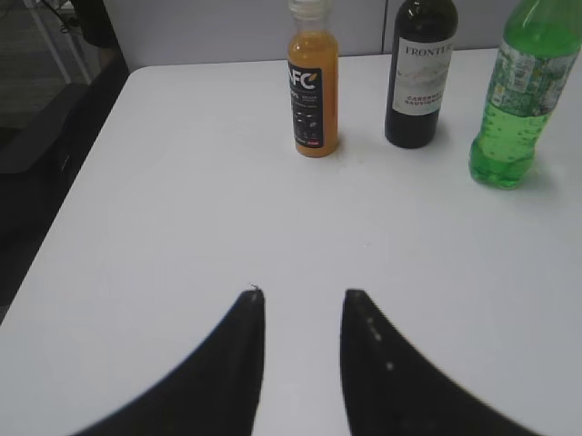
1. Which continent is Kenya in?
Kenya is in Africa.
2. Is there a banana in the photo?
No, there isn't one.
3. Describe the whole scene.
Three bottles stand near the far side of a plain white surface: one orange, one dark with a pale label, and one green. Two dark, blurry gripper fingers reach in from the bottom of the photo. Most of the surface between them is empty.
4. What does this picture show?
It shows a robot gripper's view of a white surface with a few bottles standing on its far side.
5. Distance of pixel (164, 246) from the lens in m? Number only.
0.449
